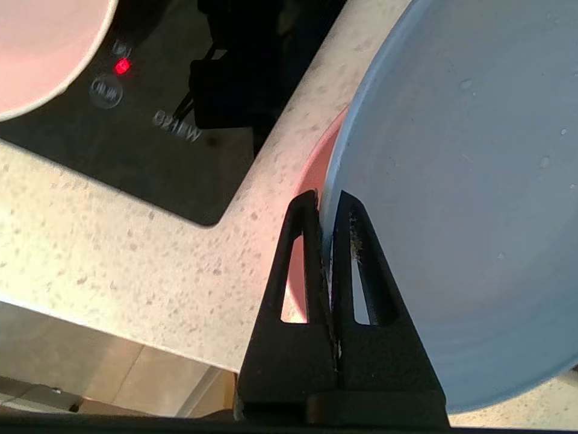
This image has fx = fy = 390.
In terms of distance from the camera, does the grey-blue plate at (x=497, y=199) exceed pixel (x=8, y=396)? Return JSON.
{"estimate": false}

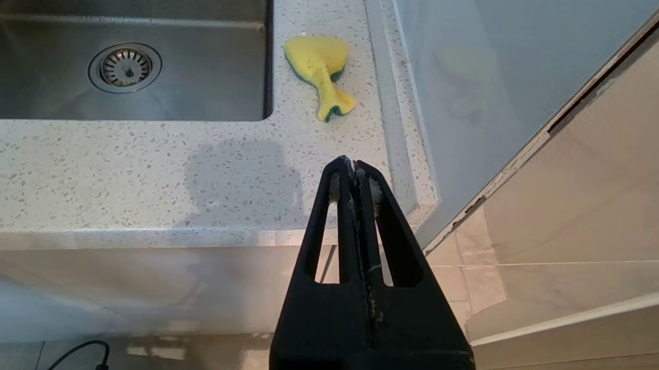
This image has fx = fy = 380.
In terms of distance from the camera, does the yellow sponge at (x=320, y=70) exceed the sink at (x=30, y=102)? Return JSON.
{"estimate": false}

